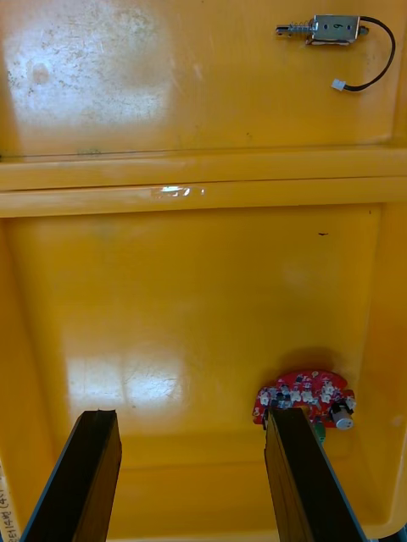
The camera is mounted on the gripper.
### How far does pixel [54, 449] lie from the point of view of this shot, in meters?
0.330 m or so.

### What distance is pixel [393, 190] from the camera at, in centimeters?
About 19.6 cm from the camera.

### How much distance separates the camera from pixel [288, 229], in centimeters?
It's roughly 26.8 cm from the lens.

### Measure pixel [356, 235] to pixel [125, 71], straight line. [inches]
8.5 in or so.

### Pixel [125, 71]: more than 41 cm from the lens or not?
No

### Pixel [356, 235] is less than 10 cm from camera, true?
No

